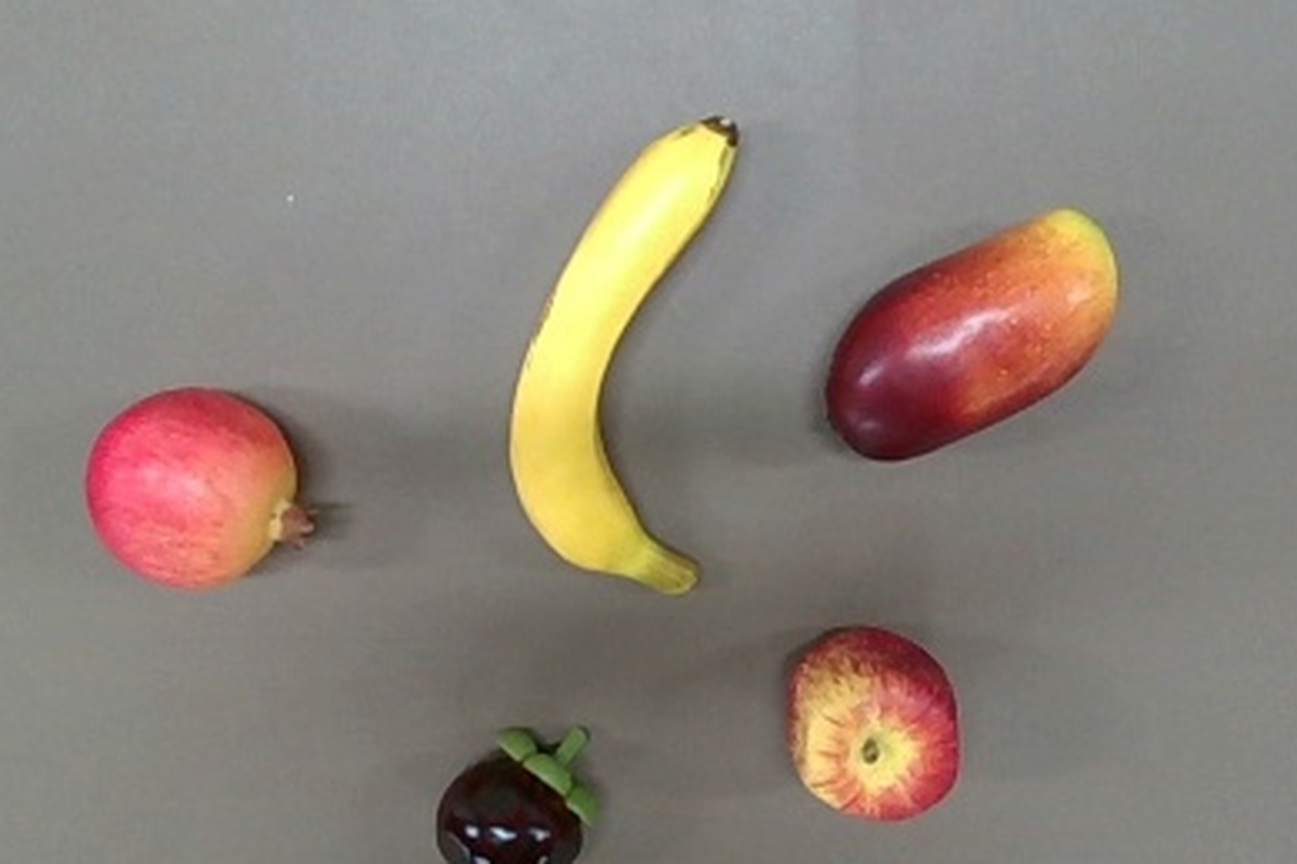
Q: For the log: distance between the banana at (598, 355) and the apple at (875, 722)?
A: Approximately 18 centimeters.
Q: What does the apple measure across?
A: Maybe 7 centimeters.
